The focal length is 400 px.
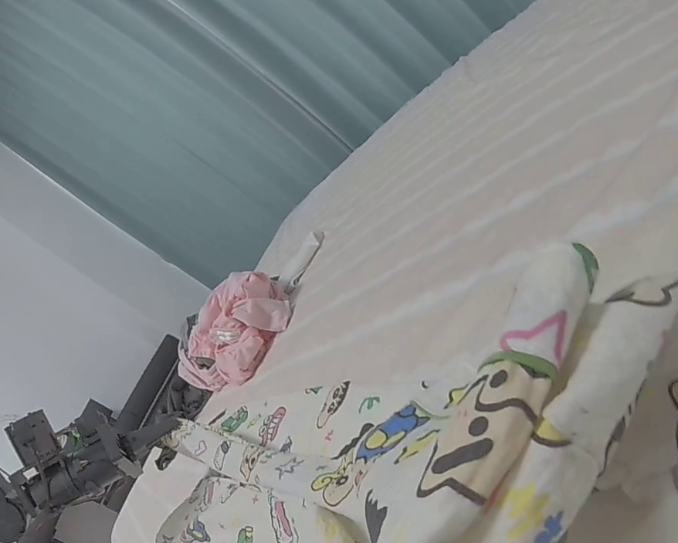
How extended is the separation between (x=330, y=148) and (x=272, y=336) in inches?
51.80

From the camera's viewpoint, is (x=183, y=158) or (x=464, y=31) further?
(x=183, y=158)

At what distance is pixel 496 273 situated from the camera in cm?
26.9

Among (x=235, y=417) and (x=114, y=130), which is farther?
(x=114, y=130)

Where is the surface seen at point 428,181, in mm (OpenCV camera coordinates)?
(120, -125, 544)

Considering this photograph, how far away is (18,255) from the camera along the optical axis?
2299 millimetres

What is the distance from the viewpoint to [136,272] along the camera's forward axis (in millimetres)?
2678

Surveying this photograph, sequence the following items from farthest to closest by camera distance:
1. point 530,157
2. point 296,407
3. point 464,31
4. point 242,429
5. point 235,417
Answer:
point 464,31 → point 235,417 → point 242,429 → point 296,407 → point 530,157

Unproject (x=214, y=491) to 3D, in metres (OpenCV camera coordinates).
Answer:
(-0.150, 0.245, 0.404)

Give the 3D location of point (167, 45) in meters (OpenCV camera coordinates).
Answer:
(-0.750, -1.023, 1.662)

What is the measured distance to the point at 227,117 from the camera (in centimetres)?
186.0

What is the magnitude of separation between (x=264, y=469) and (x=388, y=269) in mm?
245

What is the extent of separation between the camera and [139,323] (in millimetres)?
2637

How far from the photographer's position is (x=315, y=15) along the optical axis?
1436 millimetres

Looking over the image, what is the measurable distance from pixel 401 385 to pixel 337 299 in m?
0.256

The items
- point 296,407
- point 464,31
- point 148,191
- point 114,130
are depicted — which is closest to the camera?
point 296,407

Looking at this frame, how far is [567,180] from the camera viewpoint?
0.900 ft

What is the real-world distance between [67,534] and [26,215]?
208.3 centimetres

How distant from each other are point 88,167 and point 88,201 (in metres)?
0.325

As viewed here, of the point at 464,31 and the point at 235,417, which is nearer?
the point at 235,417

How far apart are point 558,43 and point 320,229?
0.625 metres

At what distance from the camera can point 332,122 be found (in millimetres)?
1718

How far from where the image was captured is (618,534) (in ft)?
0.314
